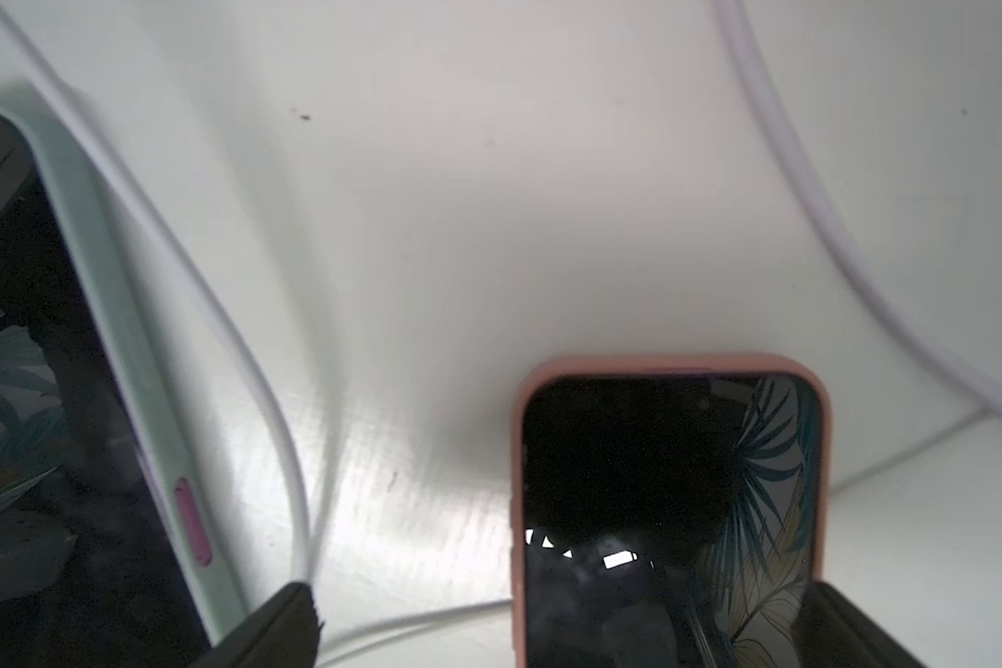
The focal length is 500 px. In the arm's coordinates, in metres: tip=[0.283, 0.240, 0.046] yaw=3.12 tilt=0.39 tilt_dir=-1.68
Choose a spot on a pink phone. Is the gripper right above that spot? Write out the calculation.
Pink phone: pixel (672, 541)
Going straight down, the gripper lands at: (554, 537)
Gap right in the picture ~ 0.029 m
Gap up in the picture ~ 0.000 m
Picture right, in the arm's axes = (cos(yaw), sin(yaw)) = (cos(3.12), sin(3.12)) = (-1.000, 0.022)
Picture up, in the arm's axes = (-sin(yaw), cos(yaw)) = (-0.022, -1.000)
Move = gap right * picture right + gap up * picture up = 0.029 * (-1.000, 0.022) + 0.000 * (-0.022, -1.000) = (-0.029, 0.001) m
New position = tip + move = (0.283, 0.240) + (-0.029, 0.001) = (0.254, 0.241) m
Distance to move = sqrt((-0.029)**2 + 0.001**2) = 0.029 m
Lined up (within 0.02 m)? 0.029 >= 0.02, so no
